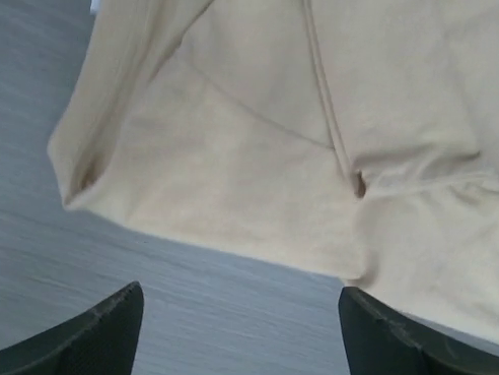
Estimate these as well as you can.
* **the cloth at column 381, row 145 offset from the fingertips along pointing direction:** 12.1 cm
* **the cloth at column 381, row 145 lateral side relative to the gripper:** Right
